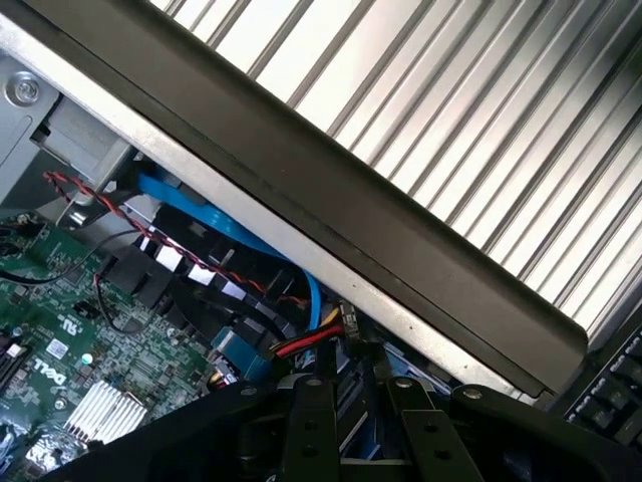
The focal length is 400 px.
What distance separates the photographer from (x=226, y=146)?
5.90 inches

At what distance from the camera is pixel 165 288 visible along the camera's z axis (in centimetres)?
22.8

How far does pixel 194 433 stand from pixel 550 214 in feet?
1.158

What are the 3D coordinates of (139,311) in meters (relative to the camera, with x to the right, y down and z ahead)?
(-0.139, 0.051, 0.303)

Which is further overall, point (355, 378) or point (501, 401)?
point (355, 378)

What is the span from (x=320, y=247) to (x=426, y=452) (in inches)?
3.64

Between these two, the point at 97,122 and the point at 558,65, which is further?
the point at 558,65

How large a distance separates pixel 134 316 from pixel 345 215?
224 millimetres

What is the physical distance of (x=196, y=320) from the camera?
230 millimetres

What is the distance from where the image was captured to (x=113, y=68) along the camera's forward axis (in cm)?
14.6

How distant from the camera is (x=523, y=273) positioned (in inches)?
13.55

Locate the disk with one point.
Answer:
(363, 398)

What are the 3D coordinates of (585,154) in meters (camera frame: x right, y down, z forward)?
(0.232, -0.080, 0.342)

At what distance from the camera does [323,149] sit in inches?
6.09

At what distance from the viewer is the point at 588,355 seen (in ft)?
1.129

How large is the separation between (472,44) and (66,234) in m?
0.362

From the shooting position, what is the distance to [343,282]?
0.156 m

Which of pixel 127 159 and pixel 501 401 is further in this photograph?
pixel 127 159
